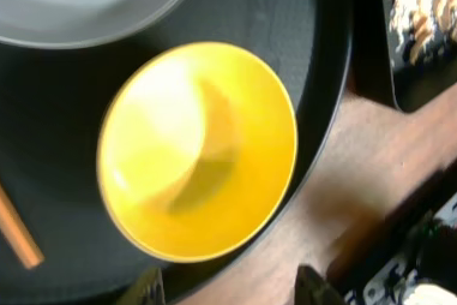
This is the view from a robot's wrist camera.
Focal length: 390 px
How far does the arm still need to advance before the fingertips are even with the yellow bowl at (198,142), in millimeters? 162 millimeters
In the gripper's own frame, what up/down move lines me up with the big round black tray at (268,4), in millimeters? 43 millimeters up
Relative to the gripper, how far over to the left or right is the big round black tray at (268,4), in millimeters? 25 millimeters to the right
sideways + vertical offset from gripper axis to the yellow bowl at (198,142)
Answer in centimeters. 2.2 centimeters to the left / 3.7 centimeters down
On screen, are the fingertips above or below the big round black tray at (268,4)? below
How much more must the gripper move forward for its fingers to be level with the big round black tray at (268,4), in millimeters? 212 millimeters
